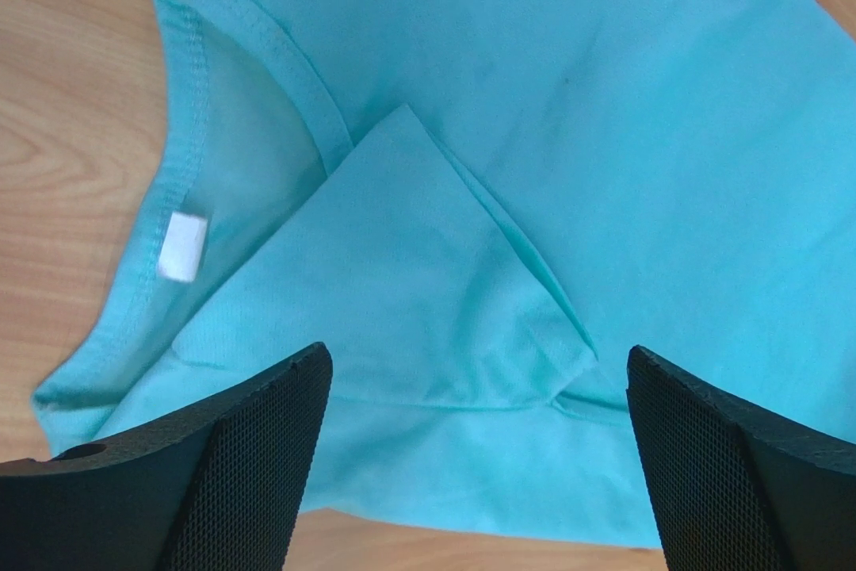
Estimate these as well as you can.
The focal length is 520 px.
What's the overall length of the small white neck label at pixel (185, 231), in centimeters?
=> 2.7 centimeters end to end.
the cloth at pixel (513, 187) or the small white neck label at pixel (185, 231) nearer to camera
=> The small white neck label.
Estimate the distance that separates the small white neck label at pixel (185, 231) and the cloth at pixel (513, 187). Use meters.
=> 0.141 meters or so.
